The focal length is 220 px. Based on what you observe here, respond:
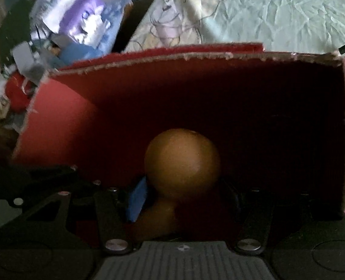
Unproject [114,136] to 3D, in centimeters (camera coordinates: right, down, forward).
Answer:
(-8.6, -0.4, 32.4)

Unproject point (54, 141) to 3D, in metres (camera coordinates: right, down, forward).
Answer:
(-0.151, 0.004, 0.261)

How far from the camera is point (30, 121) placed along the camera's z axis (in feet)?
0.741

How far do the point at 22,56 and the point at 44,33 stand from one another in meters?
0.088

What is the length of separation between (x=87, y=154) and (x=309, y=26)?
1.201 feet

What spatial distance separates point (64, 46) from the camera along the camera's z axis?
0.518 m

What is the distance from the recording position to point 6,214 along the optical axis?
104 mm

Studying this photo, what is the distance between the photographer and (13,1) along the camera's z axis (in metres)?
0.617

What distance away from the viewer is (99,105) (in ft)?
0.986

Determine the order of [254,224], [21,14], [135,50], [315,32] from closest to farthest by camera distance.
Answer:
[254,224]
[315,32]
[135,50]
[21,14]

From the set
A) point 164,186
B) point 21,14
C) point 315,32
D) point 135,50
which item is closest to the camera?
point 164,186

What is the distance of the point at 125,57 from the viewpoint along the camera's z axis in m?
0.168

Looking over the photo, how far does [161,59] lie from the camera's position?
0.149 meters

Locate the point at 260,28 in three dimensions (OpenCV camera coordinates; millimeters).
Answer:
(127, -161, 278)

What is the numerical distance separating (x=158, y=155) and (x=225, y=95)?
0.078 meters

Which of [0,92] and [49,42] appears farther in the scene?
[0,92]

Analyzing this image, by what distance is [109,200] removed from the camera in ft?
0.278

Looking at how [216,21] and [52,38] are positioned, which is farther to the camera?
[52,38]

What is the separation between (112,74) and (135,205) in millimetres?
129

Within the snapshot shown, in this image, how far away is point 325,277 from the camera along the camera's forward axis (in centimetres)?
3.8

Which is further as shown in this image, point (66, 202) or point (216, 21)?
point (216, 21)

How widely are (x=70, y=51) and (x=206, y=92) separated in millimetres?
448

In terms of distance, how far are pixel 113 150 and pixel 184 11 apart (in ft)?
0.893
